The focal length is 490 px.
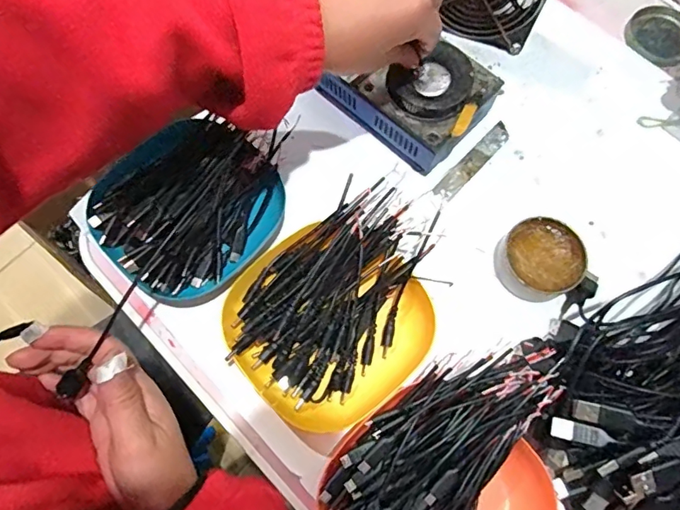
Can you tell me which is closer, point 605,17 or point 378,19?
point 378,19

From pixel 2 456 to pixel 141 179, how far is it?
221 millimetres

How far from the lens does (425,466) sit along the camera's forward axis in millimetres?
332

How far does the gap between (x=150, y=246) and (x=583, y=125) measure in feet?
1.299

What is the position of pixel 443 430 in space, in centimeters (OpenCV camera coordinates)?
(7.0, 11.9, 33.6)

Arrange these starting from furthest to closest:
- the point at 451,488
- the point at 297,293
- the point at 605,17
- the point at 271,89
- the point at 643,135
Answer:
1. the point at 605,17
2. the point at 643,135
3. the point at 297,293
4. the point at 451,488
5. the point at 271,89

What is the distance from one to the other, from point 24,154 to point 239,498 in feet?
0.818

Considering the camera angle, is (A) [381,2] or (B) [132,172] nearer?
(A) [381,2]

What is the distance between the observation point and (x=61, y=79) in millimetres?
261

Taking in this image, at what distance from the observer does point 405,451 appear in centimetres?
33.1

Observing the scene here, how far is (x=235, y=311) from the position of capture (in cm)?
37.8

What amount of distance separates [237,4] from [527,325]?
30.8cm

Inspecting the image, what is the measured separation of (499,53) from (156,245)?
36.3cm

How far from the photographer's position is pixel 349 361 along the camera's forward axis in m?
0.373

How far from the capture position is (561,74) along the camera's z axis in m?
0.473

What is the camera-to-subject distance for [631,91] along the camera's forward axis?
1.516ft

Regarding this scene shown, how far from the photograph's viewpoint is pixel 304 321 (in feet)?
1.215

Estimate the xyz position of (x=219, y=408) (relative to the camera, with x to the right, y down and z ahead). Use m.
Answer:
(-0.091, 0.116, 0.376)

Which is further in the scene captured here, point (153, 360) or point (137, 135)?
point (153, 360)

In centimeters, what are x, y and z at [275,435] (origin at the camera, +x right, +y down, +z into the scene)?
(-4.7, 13.3, 36.5)

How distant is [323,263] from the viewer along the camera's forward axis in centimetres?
37.7

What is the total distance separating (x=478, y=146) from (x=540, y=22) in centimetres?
16.1

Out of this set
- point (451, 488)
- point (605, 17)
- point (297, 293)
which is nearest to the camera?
point (451, 488)
